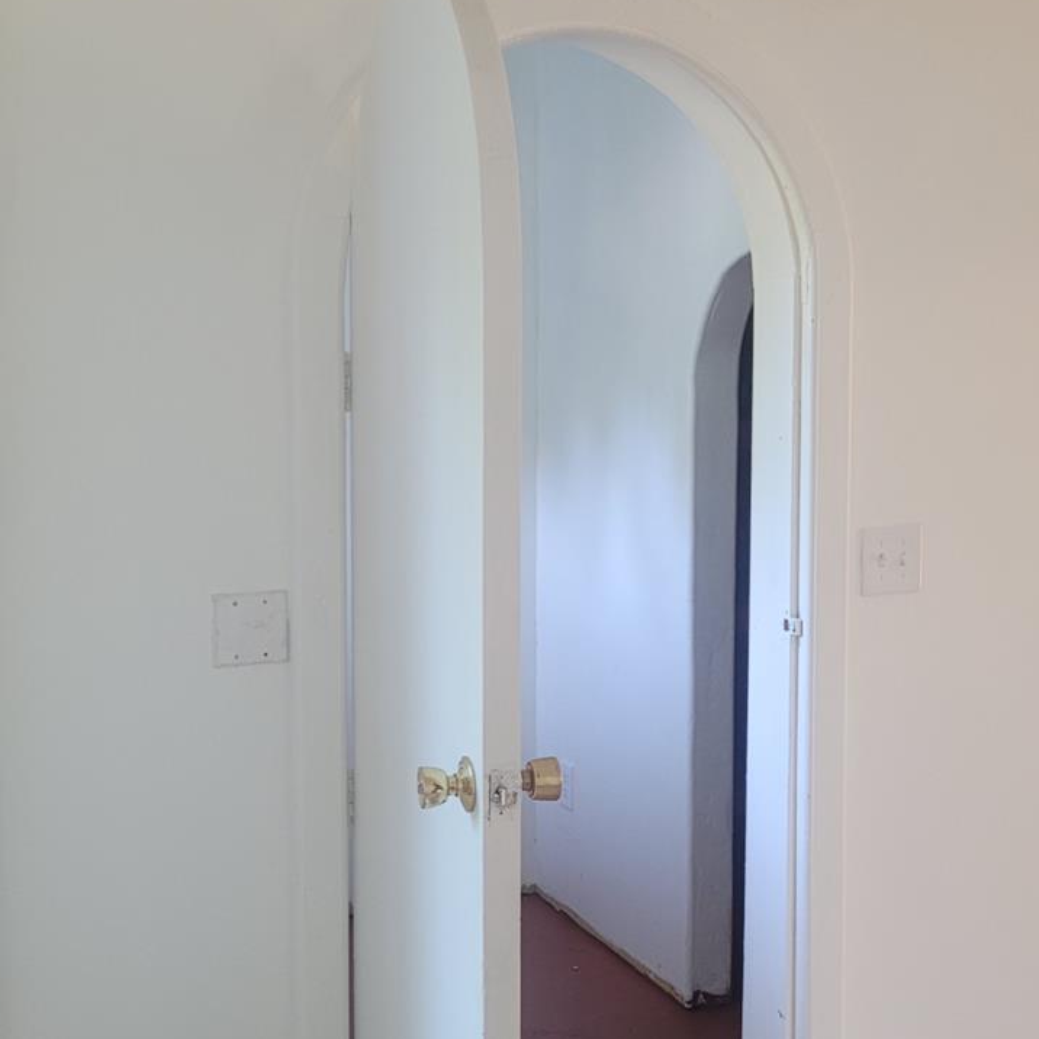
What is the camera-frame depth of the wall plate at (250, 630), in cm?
250.2
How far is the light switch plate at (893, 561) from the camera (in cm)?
293.7
